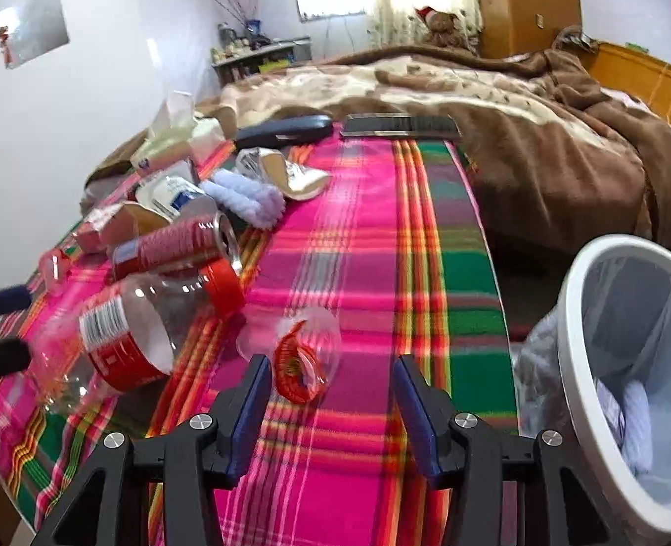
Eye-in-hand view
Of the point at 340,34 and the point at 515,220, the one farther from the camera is the point at 340,34.
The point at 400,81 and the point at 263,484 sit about 1083 millimetres from each other.
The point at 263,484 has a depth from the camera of 108 millimetres.
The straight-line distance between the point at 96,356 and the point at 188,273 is 76 millimetres.
